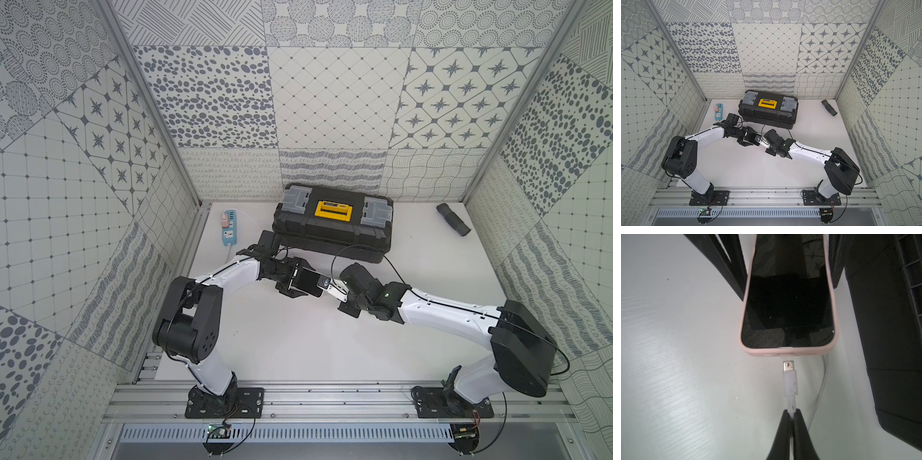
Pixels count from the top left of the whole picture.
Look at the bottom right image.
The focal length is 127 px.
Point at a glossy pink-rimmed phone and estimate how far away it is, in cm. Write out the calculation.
Pixel: (787, 308)
Edge pixels: (744, 295), (834, 295)
Size in pixels = 834 - 744 = 90 px
Actual size ~ 6.7 cm
Distance = focal length * actual size / size in pixels = 127 * 6.7 / 90 = 9.5 cm
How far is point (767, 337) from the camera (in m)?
0.086
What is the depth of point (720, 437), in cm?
15.5
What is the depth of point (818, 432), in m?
0.202
